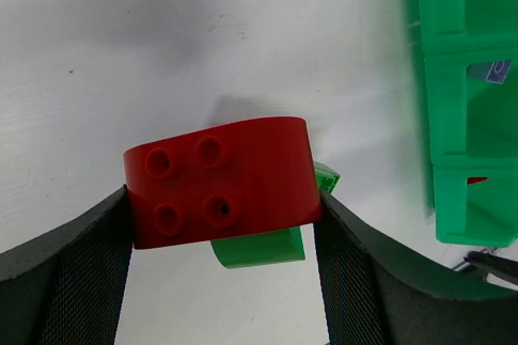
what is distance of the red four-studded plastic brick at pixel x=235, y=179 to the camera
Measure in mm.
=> 116 millimetres
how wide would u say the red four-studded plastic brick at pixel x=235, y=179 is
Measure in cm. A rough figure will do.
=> 3 centimetres
